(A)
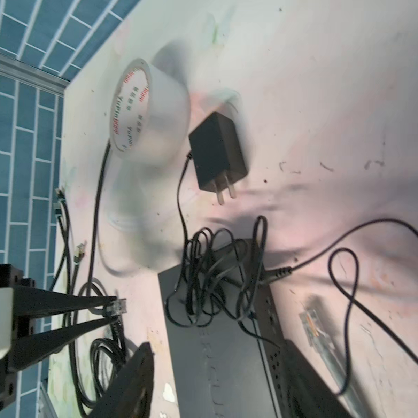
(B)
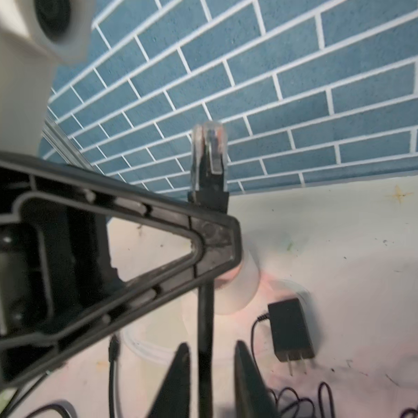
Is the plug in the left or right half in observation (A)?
left
